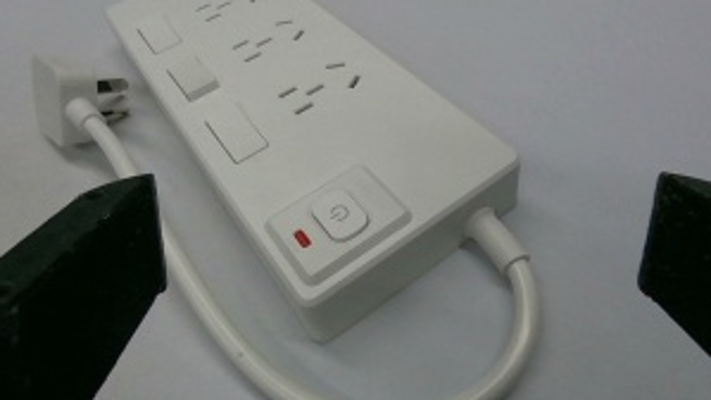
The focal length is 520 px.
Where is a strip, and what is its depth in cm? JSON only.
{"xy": [312, 122], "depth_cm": 19.2}
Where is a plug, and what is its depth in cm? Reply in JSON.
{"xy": [67, 98], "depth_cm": 21.4}
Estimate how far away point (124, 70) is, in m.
0.273
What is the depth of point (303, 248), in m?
0.153
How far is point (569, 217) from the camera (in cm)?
17.8
